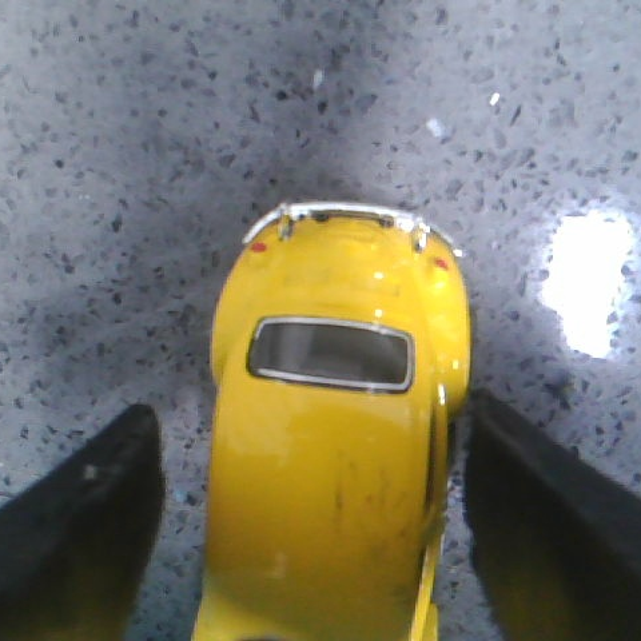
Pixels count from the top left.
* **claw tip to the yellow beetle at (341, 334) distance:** 3 cm
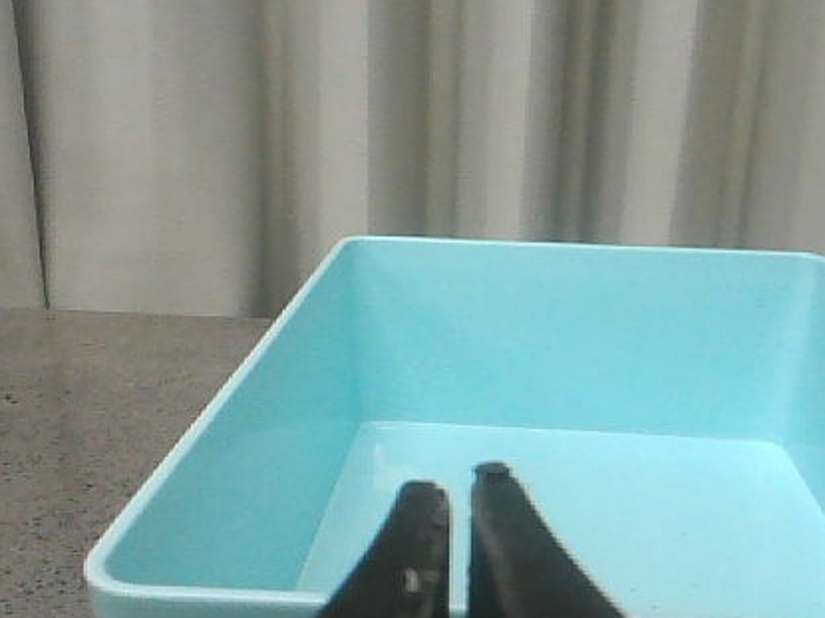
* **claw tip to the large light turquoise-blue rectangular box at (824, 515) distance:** 34 cm
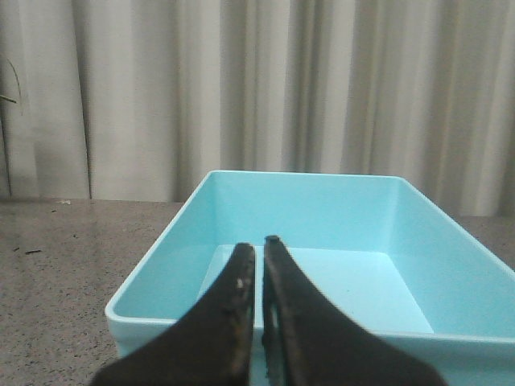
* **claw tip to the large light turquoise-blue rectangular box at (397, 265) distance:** 37 cm
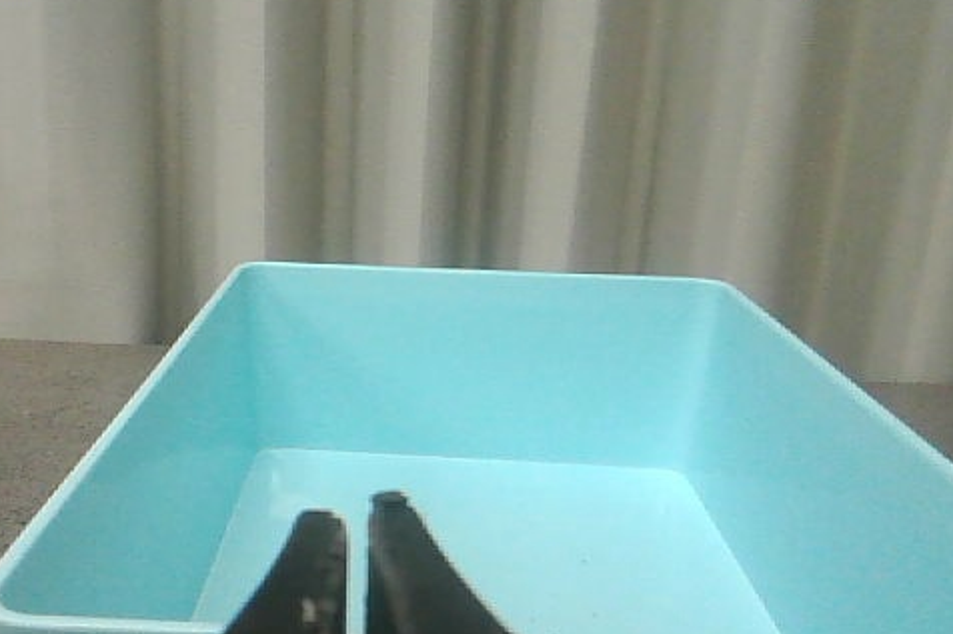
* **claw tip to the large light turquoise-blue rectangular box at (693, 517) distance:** 36 cm
